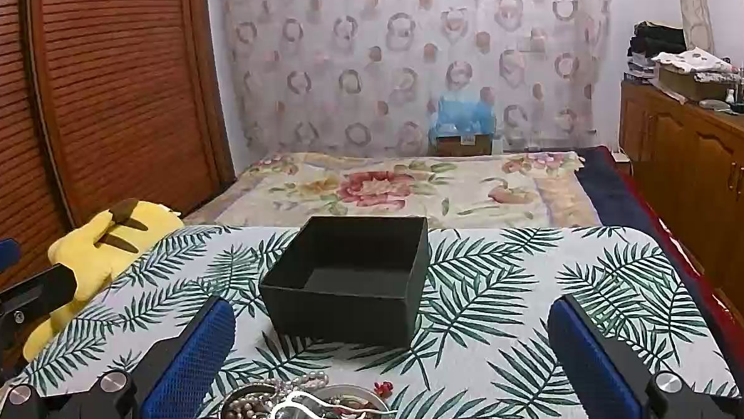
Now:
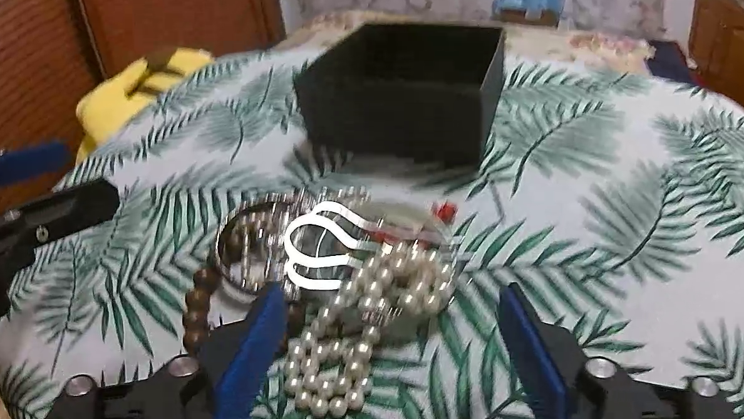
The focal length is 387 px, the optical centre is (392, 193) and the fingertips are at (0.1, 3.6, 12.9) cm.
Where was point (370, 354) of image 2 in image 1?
out of view
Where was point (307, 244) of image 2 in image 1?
out of view
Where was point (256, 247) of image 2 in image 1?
out of view
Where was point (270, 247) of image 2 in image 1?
out of view
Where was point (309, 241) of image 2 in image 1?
[288, 418]
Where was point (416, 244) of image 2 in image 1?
[364, 415]
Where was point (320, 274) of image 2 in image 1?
out of view
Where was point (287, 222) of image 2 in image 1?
[271, 407]
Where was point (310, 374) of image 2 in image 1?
out of view
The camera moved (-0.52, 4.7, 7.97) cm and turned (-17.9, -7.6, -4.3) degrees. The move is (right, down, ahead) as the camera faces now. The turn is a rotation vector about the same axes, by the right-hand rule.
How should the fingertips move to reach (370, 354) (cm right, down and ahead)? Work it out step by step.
Match in image 1: out of view, so can't triangulate
Depth by eye ≈ 15.2 cm
Right of the camera ≈ -0.9 cm
Down from the camera ≈ 6.8 cm
Offset = (right, down, depth) - fingertips = (-0.9, 6.8, 15.2) - (0.1, 3.6, 12.9) = (-1.0, 3.2, 2.3) cm
Between the fingers? no
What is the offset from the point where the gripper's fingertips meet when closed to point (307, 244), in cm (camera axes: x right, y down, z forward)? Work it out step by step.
Match in image 1: out of view, so can't triangulate
Depth by eye ≈ 18.6 cm
Right of the camera = (x - centre x) × depth / focal length = (307 - 392) × 18.6 / 387 = -4.1 cm
Down from the camera = (y - centre y) × depth / focal length = (244 - 193) × 18.6 / 387 = 2.5 cm
Offset = (right, down, depth) - fingertips = (-4.1, 2.5, 18.6) - (0.1, 3.6, 12.9) = (-4.2, -1.1, 5.7) cm
Between the fingers? no
